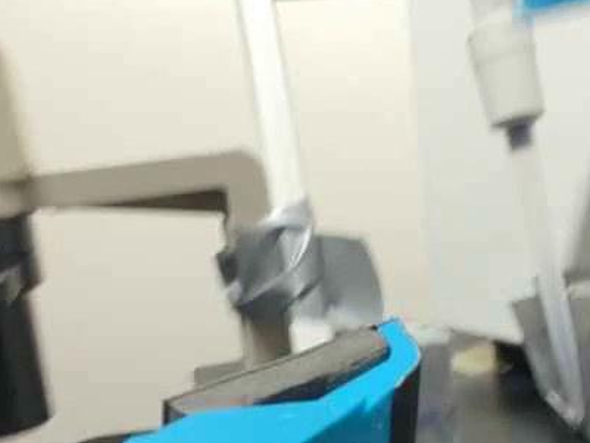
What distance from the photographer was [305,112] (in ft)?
3.656

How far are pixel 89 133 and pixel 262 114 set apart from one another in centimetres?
78.4

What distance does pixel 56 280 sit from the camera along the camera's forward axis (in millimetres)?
1091

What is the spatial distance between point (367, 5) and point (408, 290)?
51.8 cm

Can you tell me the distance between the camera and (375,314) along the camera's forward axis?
30.4 cm

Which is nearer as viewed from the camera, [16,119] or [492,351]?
[16,119]

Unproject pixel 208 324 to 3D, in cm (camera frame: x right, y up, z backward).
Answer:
(-15.2, -18.1, -112.6)

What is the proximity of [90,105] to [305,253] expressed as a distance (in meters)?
0.837

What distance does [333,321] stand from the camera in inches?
13.09

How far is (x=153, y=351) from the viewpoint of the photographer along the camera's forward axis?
43.88 inches

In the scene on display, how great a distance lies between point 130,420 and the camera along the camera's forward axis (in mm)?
1110

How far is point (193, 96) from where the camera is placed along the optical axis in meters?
1.100

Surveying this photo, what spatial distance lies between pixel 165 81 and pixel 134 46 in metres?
0.072

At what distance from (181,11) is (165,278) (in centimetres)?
44.9

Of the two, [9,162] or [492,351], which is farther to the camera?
[492,351]

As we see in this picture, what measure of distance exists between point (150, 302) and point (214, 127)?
0.319 metres

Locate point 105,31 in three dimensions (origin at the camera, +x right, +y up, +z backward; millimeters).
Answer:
(-304, 305, -1076)

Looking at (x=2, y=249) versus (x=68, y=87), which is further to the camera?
(x=68, y=87)

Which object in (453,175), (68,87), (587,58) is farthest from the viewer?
(68,87)

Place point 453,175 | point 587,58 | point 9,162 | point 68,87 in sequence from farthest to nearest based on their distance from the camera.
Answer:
point 68,87, point 453,175, point 587,58, point 9,162

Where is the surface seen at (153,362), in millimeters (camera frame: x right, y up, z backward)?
(-243, -245, -1114)

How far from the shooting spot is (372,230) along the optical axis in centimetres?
112.2

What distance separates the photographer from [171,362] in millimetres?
1118
